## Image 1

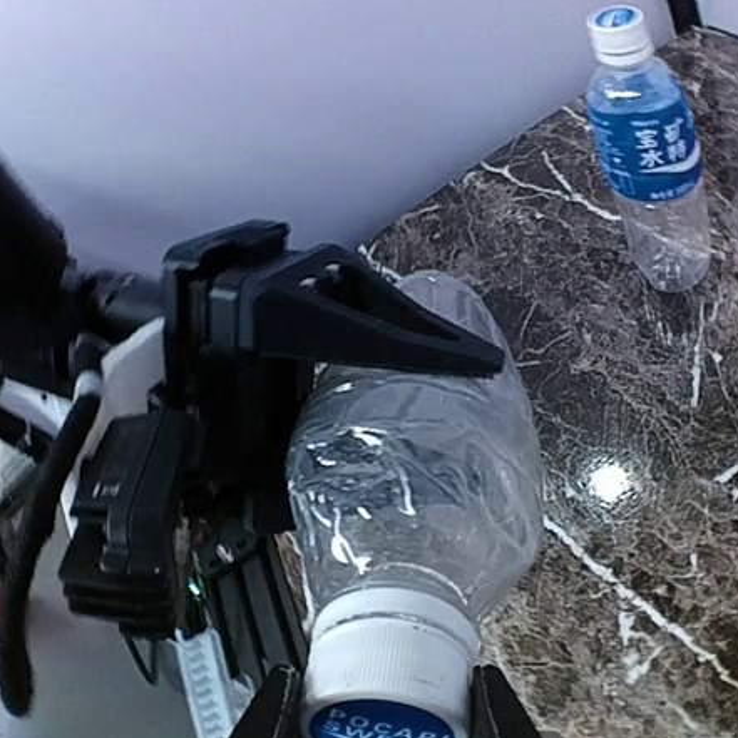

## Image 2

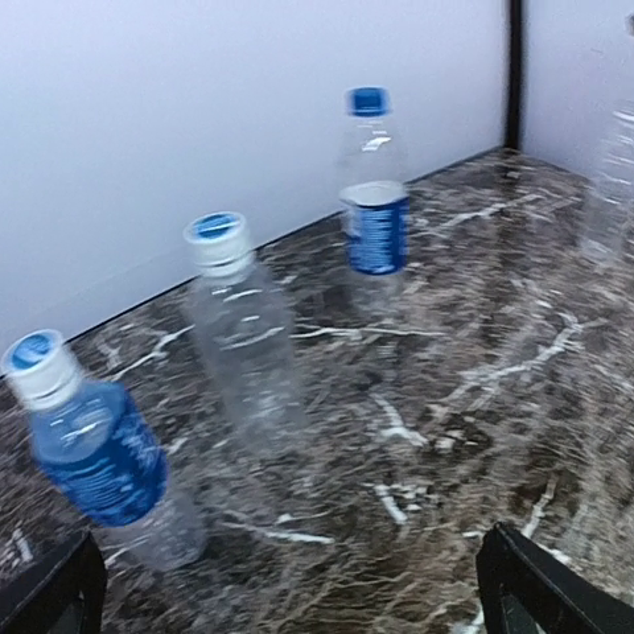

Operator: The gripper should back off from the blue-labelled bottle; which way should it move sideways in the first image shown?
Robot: left
